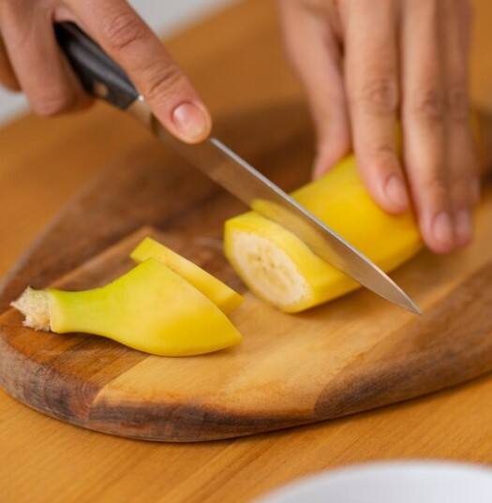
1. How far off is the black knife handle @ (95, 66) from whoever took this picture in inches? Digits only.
23.2
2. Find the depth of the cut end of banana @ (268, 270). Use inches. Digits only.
22.3
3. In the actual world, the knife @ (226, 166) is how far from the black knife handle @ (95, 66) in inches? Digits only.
2.7
